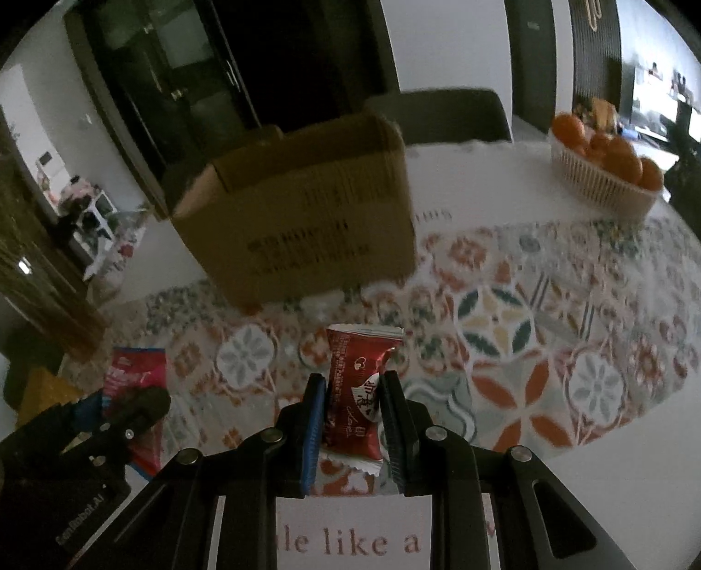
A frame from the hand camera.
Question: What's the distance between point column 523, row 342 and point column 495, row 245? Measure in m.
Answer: The distance is about 0.140 m.

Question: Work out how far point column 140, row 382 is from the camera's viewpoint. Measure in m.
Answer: It's roughly 0.119 m from the lens.

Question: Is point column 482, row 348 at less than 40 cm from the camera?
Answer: yep

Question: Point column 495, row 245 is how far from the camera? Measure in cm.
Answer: I'd say 32.7 cm.

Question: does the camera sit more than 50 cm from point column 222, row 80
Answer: yep

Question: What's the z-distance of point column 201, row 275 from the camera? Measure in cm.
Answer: The camera is 42.5 cm from point column 201, row 275.

